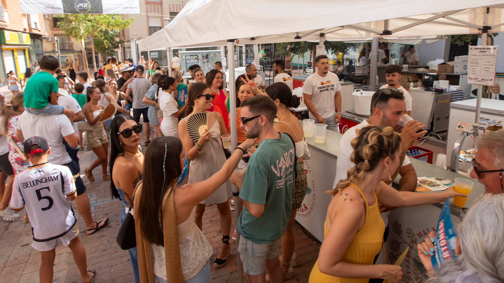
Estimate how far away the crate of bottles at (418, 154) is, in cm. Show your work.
Endpoints: (408, 149), (433, 157)
Physical span ~ 34.8 cm
Apparent span = sqrt((433 - 408)**2 + (157 - 149)**2) = 26 px
Focal length ~ 290 px
Distance from the camera = focal length * physical span / apparent span = 290 * 34.8 / 26 = 388.2 cm
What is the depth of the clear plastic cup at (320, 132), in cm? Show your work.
Endpoints: (321, 123), (318, 143)
Physical span ~ 27.1 cm
Apparent span = sqrt((321 - 318)**2 + (143 - 123)**2) = 20 px
Distance from the camera = focal length * physical span / apparent span = 290 * 27.1 / 20 = 392.9 cm
